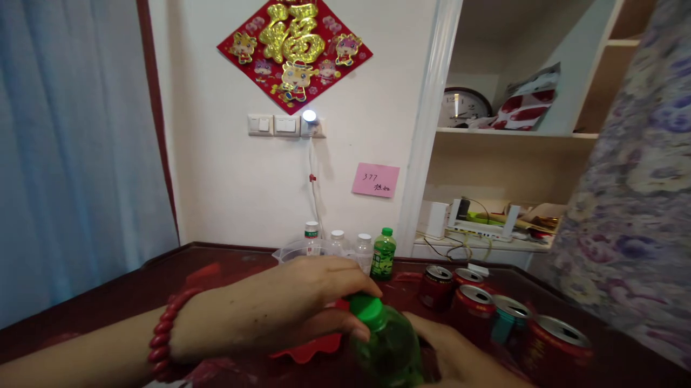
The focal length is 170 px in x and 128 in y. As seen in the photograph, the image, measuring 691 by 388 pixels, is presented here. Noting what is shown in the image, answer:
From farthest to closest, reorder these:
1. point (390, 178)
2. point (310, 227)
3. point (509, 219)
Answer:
point (509, 219) → point (390, 178) → point (310, 227)

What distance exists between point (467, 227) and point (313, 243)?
679mm

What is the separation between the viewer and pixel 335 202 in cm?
60.1

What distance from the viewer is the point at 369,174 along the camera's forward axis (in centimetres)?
57.1

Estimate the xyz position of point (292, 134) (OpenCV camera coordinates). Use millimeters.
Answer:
(-155, -253, 553)

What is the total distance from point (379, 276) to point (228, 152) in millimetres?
716

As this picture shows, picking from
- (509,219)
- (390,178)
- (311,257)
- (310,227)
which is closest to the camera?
(311,257)

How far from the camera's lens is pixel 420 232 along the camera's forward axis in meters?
0.682

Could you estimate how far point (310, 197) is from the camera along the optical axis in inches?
23.20

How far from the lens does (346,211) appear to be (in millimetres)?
604

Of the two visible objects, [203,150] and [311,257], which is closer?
[311,257]

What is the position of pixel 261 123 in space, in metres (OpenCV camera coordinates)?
(-0.254, -0.298, 0.547)

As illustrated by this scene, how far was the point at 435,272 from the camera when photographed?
40.7 cm

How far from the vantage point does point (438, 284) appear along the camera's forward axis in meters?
0.391

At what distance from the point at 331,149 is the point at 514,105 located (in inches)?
31.12

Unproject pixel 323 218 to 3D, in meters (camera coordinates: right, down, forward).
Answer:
(-0.061, 0.120, 0.616)

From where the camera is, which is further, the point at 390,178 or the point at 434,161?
the point at 434,161

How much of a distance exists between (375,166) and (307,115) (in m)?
0.281

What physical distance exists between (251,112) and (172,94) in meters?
0.275

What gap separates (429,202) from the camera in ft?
2.106

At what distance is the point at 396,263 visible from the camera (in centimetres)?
62.6

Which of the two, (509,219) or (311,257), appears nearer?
(311,257)

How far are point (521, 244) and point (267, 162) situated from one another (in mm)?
1031
